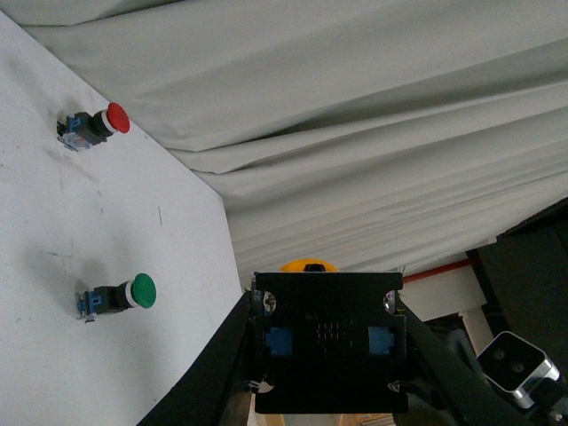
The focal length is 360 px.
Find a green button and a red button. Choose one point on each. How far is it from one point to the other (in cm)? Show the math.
Green button: at (143, 290), depth ≈ 37.3 cm
Red button: at (117, 115), depth ≈ 42.7 cm
Difference across the image ≈ 20.8 cm
Depth difference = 42.7 - 37.3 = 5.4 cm
Straight-line distance = √(difference across the image² + depth difference²) = √(20.8² + 5.4²) = 21.5 cm
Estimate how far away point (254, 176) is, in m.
0.85
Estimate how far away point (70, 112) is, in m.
0.46
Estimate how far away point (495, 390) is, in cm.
27.2
